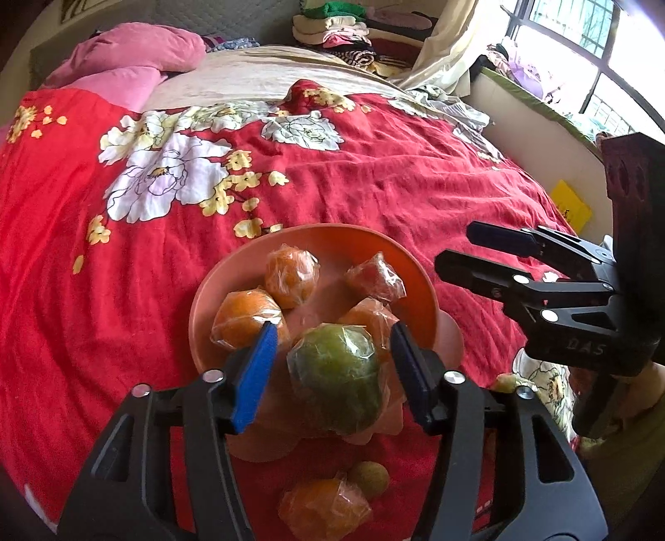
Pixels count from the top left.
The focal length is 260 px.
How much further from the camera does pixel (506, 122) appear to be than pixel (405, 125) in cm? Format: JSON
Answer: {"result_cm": 78.4}
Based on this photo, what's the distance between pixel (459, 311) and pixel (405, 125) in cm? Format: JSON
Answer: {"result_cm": 34.8}
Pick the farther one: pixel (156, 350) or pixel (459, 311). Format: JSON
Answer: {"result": "pixel (459, 311)"}
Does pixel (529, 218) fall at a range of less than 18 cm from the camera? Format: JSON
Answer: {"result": false}
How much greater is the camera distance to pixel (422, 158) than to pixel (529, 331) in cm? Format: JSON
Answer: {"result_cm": 19.4}
